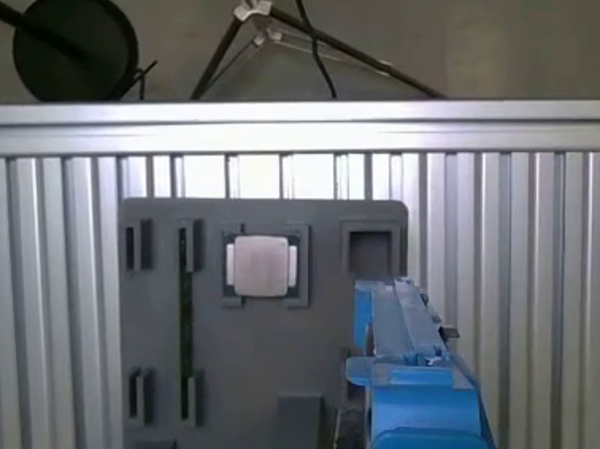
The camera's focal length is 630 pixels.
Query: what's the real distance the small square silver chip near x=264, y=267 to the grey fixture plate near x=256, y=370
(in cm)
Result: About 7.6 cm
Query: What is the depth value of the grey fixture plate near x=256, y=370 (cm)?
Result: About 45.2 cm
Query: Between the small square silver chip near x=264, y=267 and pixel x=499, y=10, which is nearer the lens?
Result: The small square silver chip near x=264, y=267
